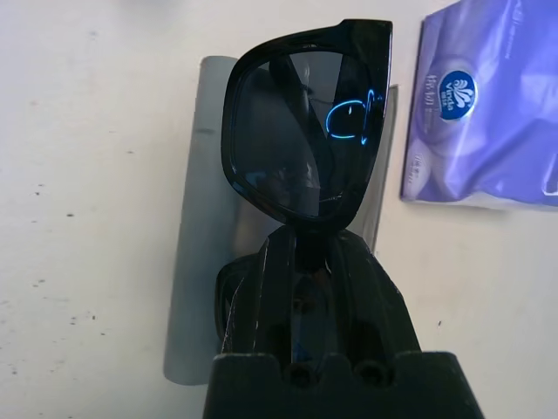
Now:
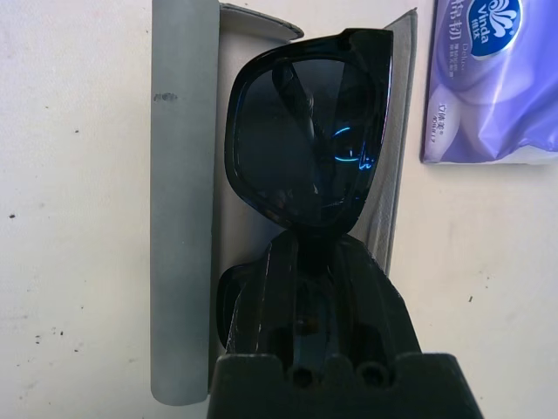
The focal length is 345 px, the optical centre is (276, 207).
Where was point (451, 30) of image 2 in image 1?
[426, 97]
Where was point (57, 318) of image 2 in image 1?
[92, 303]
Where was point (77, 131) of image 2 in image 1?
[131, 152]
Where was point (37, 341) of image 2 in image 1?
[73, 322]
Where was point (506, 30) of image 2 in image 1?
[465, 102]
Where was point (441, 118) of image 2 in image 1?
[417, 164]
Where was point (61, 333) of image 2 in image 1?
[93, 318]
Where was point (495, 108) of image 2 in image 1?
[458, 160]
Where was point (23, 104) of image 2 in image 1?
[93, 127]
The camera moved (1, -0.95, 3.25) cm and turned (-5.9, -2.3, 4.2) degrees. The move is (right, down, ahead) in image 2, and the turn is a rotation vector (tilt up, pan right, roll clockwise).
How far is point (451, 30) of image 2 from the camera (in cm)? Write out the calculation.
Same point in image 1: (426, 97)
Lens distortion: small
Corrected for the turn = (426, 97) rotated by (5.9, 2.3, -4.2) degrees = (439, 42)
Disparity in x = 439 - 451 = -12 px
Pixels from centre = 439 - 276 = 163 px
Depth = (focal length · move right - pixels from centre · move ahead) / disparity = (345 · 1 - 163 · 3.25) / (-12) = (345 - 529.75) / (-12) = -184.75 / (-12) = 15.4 cm
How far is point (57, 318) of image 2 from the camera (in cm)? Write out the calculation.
Same point in image 1: (92, 303)
Lens distortion: small
Corrected for the turn = (92, 303) rotated by (5.9, 2.3, -4.2) degrees = (119, 276)
Disparity in x = 119 - 57 = 62 px
Pixels from centre = 119 - 276 = -157 px
Depth = (focal length · move right - pixels from centre · move ahead) / disparity = (345 · 1 - (-157) · 3.25) / 62 = (345 - (-510.25)) / 62 = 855.25 / 62 = 13.8 cm
